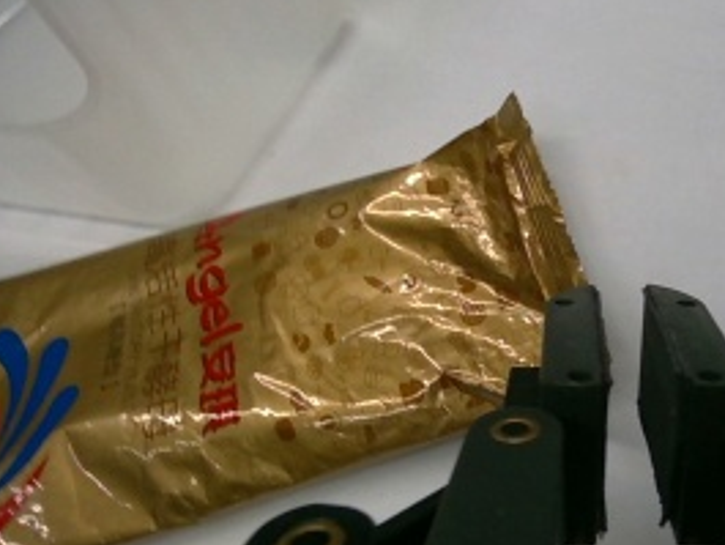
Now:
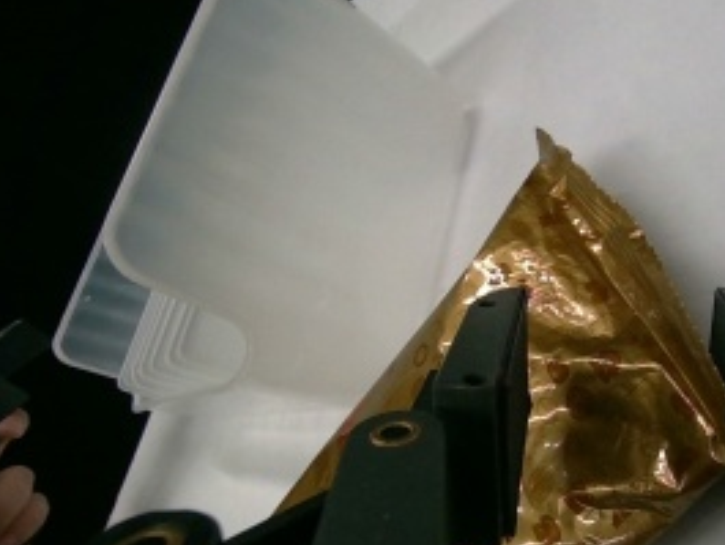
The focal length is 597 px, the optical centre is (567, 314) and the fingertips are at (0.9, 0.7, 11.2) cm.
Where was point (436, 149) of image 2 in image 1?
[302, 40]
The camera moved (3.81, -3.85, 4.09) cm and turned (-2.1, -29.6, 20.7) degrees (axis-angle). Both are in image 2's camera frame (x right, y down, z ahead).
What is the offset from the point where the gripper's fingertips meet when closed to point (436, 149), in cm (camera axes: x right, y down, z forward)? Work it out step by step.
In image 1: (302, 40)
Lens distortion: small
Corrected for the turn = (302, 40) rotated by (2.1, 29.6, -20.7) degrees = (545, 95)
Shift in x = 545 - 436 = 109 px
Pixels from centre = 545 - 567 = -22 px
Depth = (focal length · move right - pixels from centre · move ahead) / shift = (597 · 3.81 - (-22) · 4.09) / 109 = (2274.57 - (-89.98)) / 109 = 2364.55 / 109 = 21.7 cm
Right of the camera = (x - centre x) · depth / focal length = (436 - 567) · 21.7 / 597 = -4.8 cm
Down from the camera = (y - centre y) · depth / focal length = (149 - 314) · 21.7 / 597 = -6.0 cm
From the fingertips = (right, down, depth) - fingertips = (-4.8, -6.0, 21.7) - (0.9, 0.7, 11.2) = (-5.7, -6.7, 10.5) cm
Would closing now pinch that exact spot? no
